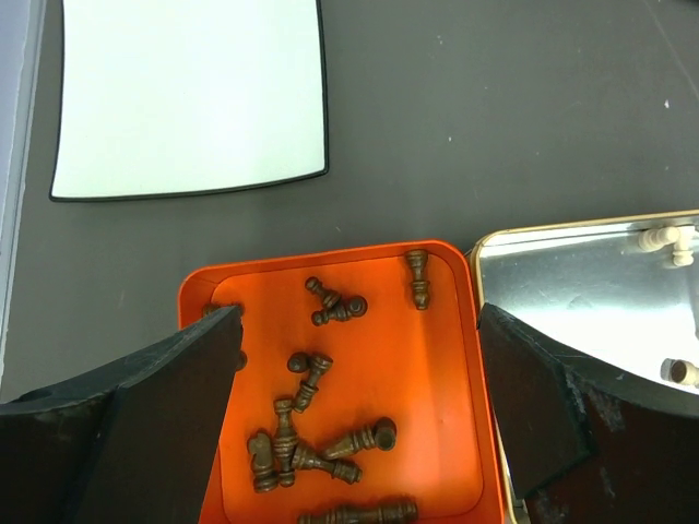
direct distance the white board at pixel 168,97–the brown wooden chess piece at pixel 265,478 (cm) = 29.7
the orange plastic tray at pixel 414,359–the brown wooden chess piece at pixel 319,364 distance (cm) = 6.8
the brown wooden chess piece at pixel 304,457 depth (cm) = 28.7
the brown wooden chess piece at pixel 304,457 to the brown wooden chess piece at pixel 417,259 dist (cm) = 15.6
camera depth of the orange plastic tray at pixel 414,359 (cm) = 30.6
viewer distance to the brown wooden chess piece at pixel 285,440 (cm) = 28.9
